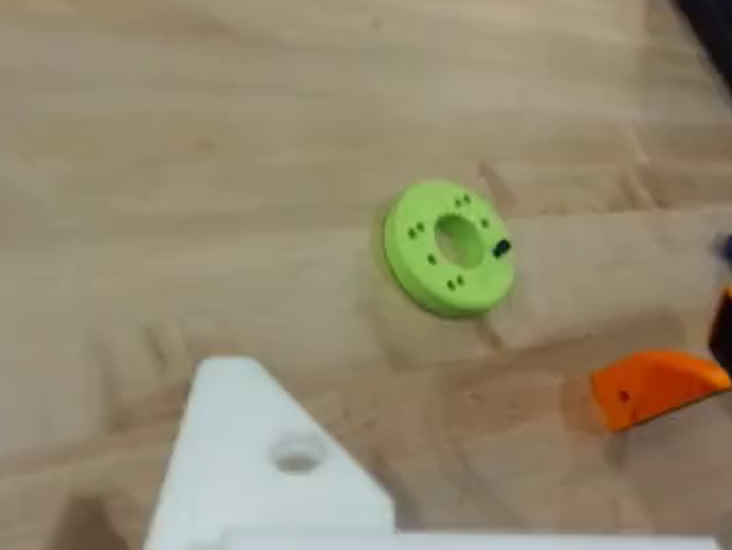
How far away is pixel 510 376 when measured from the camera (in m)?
0.444

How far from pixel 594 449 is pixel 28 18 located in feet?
1.343

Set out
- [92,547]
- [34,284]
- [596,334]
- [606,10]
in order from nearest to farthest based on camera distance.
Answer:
1. [92,547]
2. [34,284]
3. [596,334]
4. [606,10]

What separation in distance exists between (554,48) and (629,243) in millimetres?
194

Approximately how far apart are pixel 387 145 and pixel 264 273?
141mm

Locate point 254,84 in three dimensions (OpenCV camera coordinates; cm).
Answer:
(-6.8, -11.8, 44.9)

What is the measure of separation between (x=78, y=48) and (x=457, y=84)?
27.1 cm

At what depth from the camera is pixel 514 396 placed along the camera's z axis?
438 millimetres

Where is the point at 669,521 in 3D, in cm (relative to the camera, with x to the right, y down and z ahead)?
(19.3, 15.6, 45.1)

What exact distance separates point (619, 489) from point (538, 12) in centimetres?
42.3

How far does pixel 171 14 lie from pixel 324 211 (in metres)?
0.150

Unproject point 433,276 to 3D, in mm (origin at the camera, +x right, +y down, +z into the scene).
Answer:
(40, 1, 424)

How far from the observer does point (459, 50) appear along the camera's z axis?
1.855 feet

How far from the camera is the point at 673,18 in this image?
30.74 inches

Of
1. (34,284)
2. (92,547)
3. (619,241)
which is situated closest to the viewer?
(92,547)

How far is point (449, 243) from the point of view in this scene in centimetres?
46.4

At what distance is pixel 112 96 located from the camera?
0.395 m

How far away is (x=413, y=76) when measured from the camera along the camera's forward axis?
525 mm

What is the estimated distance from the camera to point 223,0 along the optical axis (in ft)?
1.528

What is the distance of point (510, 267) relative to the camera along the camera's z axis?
1.504ft

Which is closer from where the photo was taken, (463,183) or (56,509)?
(56,509)

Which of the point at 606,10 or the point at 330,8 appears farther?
the point at 606,10

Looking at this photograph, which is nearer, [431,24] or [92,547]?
[92,547]
